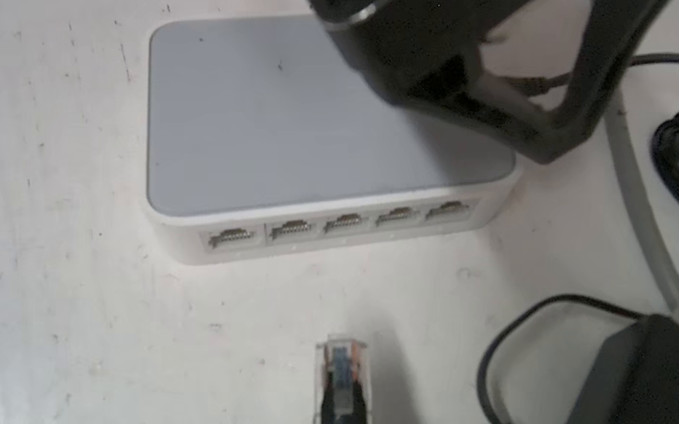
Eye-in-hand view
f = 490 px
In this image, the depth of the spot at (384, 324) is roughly 135mm.
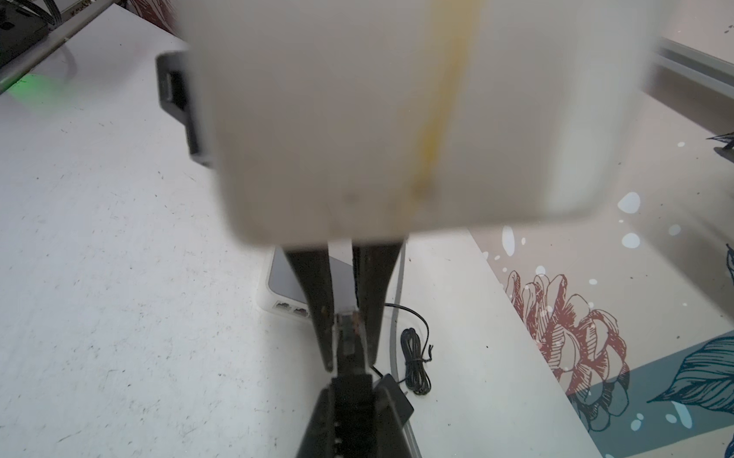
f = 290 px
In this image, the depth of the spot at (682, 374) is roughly 421mm.
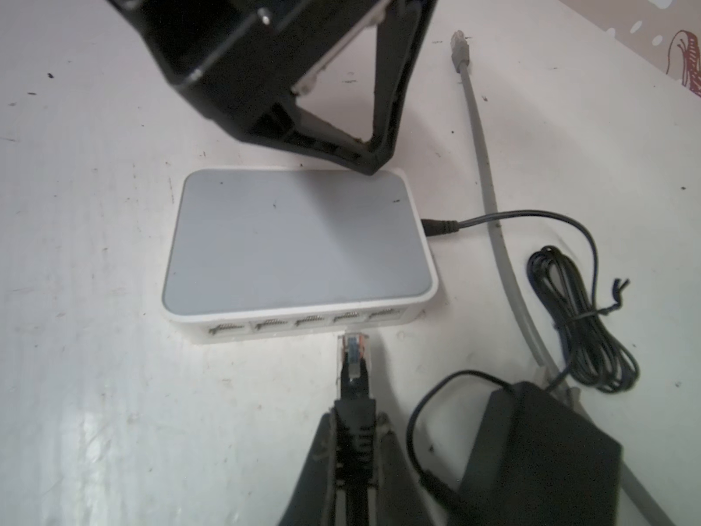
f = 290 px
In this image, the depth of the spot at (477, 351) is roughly 129mm.
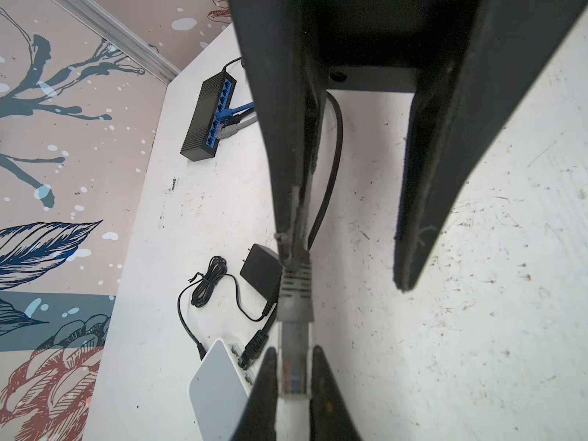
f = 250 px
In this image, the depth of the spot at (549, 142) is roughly 157mm.
